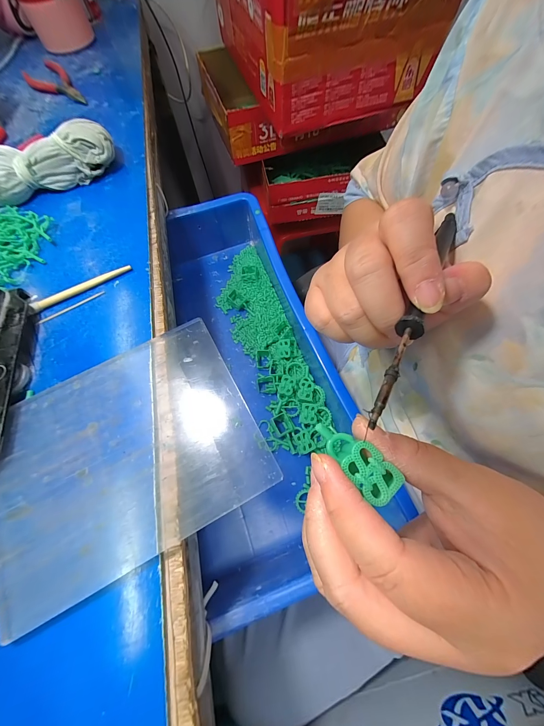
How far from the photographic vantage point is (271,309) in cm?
37.4

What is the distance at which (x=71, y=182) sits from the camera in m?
0.284

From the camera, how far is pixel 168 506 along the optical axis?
0.169 meters

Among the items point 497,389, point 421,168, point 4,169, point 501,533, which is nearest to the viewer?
point 501,533

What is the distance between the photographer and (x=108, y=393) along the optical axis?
196 millimetres

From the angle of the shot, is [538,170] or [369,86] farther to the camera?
[369,86]

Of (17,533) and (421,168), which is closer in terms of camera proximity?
(17,533)

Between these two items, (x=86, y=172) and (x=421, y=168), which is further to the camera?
(x=86, y=172)

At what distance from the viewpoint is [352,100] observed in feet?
1.459

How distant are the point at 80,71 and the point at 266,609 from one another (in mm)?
688

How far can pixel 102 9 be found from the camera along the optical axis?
0.441 metres

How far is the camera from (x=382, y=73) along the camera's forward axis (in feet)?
1.396

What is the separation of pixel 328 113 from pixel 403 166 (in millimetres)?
347

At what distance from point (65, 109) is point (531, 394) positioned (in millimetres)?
581

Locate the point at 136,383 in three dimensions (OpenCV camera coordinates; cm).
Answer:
(-9.8, 1.5, 19.7)

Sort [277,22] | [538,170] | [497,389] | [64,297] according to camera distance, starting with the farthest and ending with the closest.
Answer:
[277,22] > [64,297] > [497,389] > [538,170]

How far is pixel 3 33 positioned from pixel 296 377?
0.707 metres

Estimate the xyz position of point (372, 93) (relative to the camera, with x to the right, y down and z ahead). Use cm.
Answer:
(16.3, -43.9, 44.2)

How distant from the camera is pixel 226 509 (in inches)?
6.50

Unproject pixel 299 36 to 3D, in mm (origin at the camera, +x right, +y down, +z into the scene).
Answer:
(37, -431, 358)

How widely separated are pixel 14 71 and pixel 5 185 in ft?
1.012

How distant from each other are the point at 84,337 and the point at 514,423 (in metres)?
0.302

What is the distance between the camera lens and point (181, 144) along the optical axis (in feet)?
2.457
